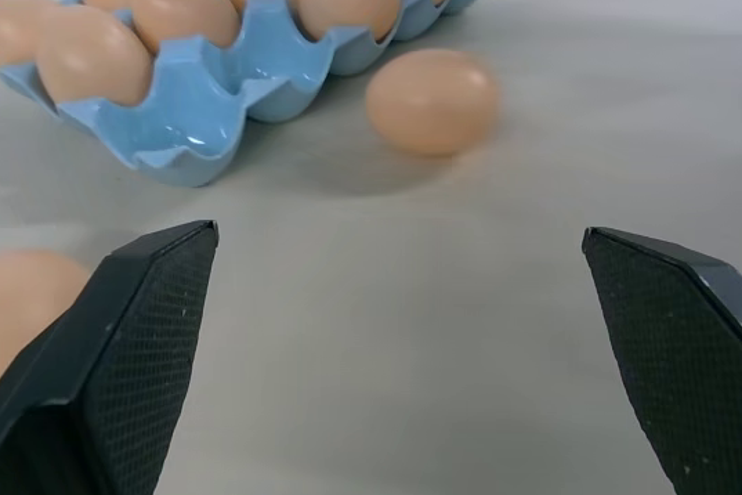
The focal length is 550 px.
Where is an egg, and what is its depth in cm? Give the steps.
Location: (433, 98)
Edges: (366, 103), (499, 103)
Apparent size = 499 - 366 = 133 px
Actual size ≈ 4.8 cm
Distance = focal length · actual size / apparent size = 550 · 4.8 / 133 = 19.8 cm
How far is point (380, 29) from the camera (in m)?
0.235
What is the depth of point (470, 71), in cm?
19.0
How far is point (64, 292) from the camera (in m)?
0.121
